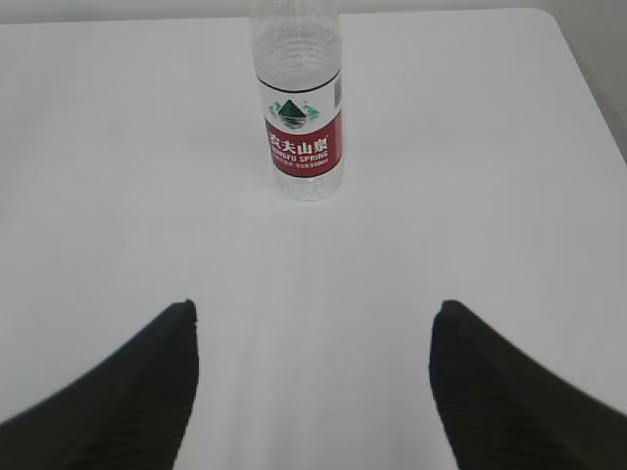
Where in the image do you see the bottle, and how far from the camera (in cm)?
(299,97), 33.9 cm

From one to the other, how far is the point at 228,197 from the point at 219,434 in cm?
20.3

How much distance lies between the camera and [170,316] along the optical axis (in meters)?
0.105

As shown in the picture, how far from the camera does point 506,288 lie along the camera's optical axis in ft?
1.204

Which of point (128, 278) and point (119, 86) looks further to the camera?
point (119, 86)

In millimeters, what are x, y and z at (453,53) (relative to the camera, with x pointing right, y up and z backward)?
(156, 186, -550)

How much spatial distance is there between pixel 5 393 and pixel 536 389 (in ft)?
1.228

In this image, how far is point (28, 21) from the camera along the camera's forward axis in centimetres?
65.6

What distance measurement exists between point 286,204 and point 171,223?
10.2 centimetres

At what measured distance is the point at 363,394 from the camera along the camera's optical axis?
1.065 ft

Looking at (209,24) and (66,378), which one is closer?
(66,378)

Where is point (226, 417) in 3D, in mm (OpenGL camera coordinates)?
(-59, -133, -320)

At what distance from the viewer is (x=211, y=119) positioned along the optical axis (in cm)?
50.3

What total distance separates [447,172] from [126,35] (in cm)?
43.2

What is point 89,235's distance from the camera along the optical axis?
1.373 feet

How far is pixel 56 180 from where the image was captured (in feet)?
1.512

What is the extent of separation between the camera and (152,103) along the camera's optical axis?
1.718 feet

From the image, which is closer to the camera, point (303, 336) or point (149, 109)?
point (303, 336)
